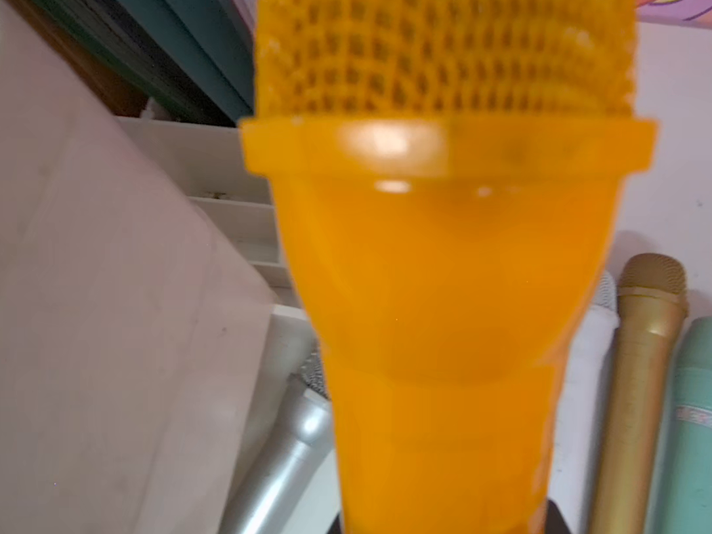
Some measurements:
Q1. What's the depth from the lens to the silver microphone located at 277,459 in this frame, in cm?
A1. 27.3 cm

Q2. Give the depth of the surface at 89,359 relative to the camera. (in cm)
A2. 12.3 cm

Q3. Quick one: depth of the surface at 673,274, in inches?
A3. 10.4 in

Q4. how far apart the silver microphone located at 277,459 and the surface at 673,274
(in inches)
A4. 11.0 in

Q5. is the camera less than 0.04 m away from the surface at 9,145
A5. No

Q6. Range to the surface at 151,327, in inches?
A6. 5.7 in

